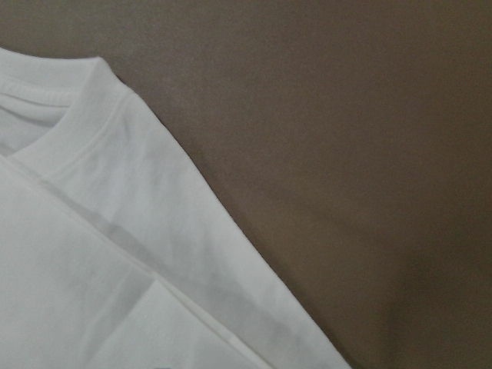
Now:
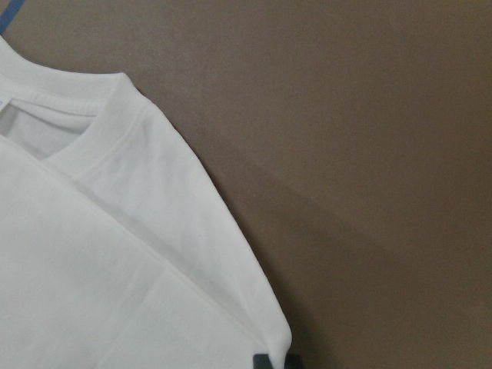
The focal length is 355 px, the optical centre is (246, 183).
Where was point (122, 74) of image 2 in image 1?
[99, 59]
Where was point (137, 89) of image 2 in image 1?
[118, 77]
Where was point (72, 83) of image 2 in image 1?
[43, 70]
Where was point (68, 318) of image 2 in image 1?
[38, 338]
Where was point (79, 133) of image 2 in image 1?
[50, 126]
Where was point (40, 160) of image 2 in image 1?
[6, 157]
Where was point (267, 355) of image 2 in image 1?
out of view
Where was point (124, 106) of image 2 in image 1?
[103, 96]
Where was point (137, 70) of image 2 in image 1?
[118, 56]
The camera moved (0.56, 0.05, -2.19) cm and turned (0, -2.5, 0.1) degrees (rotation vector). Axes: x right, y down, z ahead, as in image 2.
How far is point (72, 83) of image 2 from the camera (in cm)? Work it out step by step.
Same point in image 1: (43, 70)
Lens distortion: small
With the camera's turn undone = (43, 70) rotated by (0, 2.5, -0.1) degrees = (63, 73)
Disparity in y = 73 − 83 = -10 px
Pixels from centre = 73 − 183 = -110 px
Depth = (focal length × move down − pixels from centre × move ahead) / disparity = (355 × 0.05 − (-110) × (-2.19)) / (-10) = (17.75 − 240.9) / (-10) = -223.15 / (-10) = 22.3 cm
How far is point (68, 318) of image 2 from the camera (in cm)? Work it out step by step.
Same point in image 1: (38, 338)
Lens distortion: small
With the camera's turn undone = (38, 338) rotated by (0, 2.5, -0.1) degrees = (59, 335)
Disparity in y = 335 − 318 = 17 px
Pixels from centre = 335 − 183 = 152 px
Depth = (focal length × move down − pixels from centre × move ahead) / disparity = (355 × 0.05 − 152 × (-2.19)) / 17 = (17.75 − (-332.88)) / 17 = 350.63 / 17 = 20.6 cm
